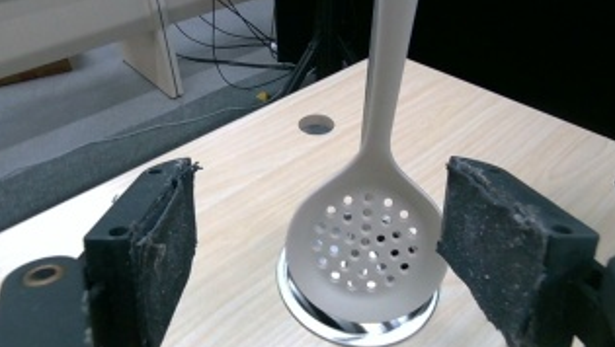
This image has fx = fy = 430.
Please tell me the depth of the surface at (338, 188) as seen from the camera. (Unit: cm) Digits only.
27.0
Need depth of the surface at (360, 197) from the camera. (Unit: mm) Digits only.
273
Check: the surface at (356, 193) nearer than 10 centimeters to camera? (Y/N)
N
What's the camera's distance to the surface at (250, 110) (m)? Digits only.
1.650
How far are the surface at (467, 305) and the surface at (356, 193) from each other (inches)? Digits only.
7.3
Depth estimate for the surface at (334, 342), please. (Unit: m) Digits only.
0.349
